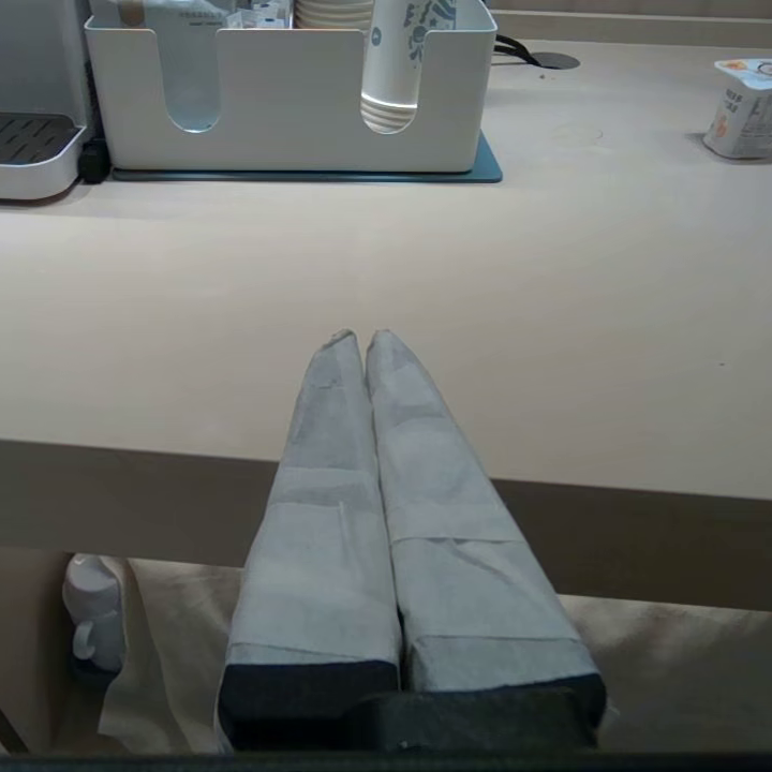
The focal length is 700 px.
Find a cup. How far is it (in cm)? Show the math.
Pixel: (758, 108)
Opposite edges: (755, 157), (771, 58)
Size in the image = sqrt((771 - 755)**2 + (157 - 58)**2) = 100 px
Actual size ~ 7.8 cm
Distance = focal length * actual size / size in the image = 700 * 7.8 / 100 = 54.6 cm
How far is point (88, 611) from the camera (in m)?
0.653
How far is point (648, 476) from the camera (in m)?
0.316
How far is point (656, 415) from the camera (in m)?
0.346
